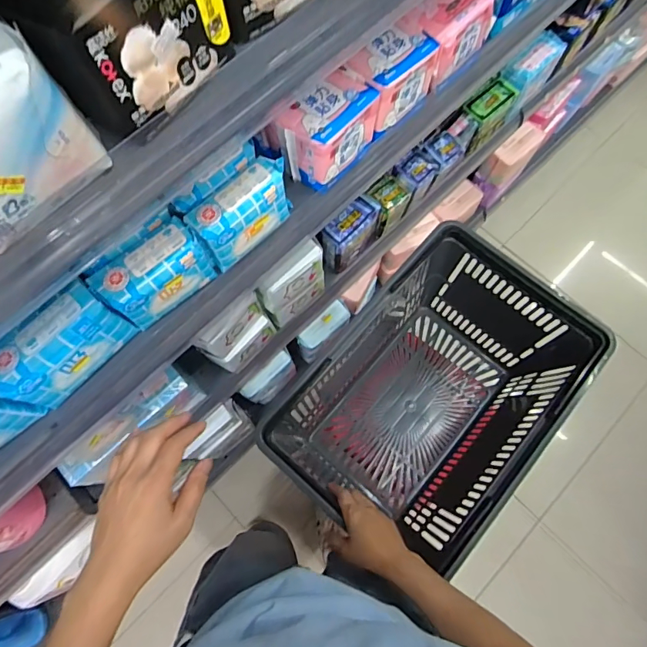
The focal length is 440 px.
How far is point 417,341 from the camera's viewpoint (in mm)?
893

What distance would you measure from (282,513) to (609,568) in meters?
0.838

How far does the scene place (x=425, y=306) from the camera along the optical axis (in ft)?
2.953

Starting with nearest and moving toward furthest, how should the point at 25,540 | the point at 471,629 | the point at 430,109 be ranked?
the point at 471,629, the point at 430,109, the point at 25,540

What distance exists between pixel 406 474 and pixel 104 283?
61.7cm

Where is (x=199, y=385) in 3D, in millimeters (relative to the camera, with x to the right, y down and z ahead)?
(-234, 117, 825)

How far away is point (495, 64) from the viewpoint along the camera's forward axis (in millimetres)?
652

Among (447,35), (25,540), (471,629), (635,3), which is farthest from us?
(635,3)

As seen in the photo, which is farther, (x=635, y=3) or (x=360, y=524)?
(x=635, y=3)

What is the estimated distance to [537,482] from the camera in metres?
1.200

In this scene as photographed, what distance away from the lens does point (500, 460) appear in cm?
63.5

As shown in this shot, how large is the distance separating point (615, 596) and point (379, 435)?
821 millimetres

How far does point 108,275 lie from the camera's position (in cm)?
43.9

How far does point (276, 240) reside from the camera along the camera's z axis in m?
0.551

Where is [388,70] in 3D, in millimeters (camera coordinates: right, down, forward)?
(75, -291, 502)

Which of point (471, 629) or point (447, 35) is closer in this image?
point (471, 629)

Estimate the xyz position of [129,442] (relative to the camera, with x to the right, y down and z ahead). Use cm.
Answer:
(-17.5, 10.7, 39.3)

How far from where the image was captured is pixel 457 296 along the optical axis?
81.0 centimetres

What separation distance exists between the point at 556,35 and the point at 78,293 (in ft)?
3.438

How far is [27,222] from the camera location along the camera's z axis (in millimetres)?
281

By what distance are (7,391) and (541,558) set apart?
4.426 feet

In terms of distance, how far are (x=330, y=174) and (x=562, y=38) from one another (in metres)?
0.758

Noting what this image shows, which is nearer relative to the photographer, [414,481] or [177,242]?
[177,242]
